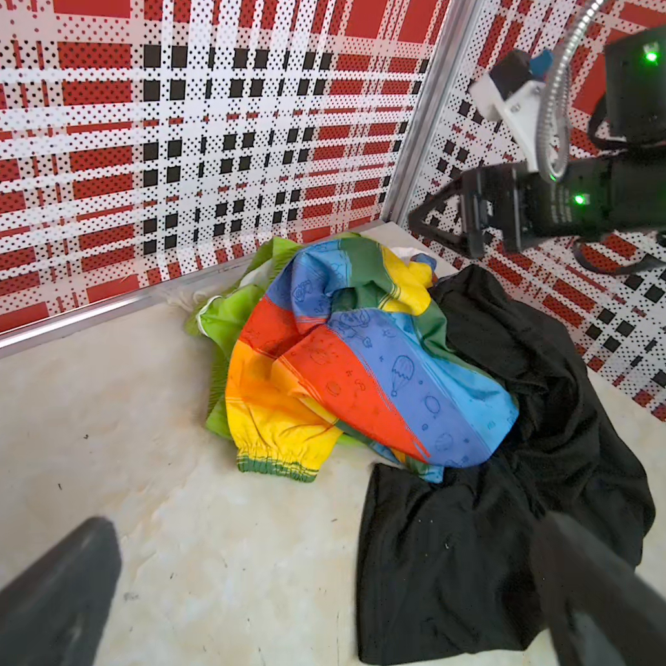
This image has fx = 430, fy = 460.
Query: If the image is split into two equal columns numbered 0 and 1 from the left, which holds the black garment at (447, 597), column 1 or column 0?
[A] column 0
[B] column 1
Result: [B]
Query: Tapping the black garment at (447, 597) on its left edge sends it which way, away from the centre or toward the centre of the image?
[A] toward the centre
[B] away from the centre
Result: [B]
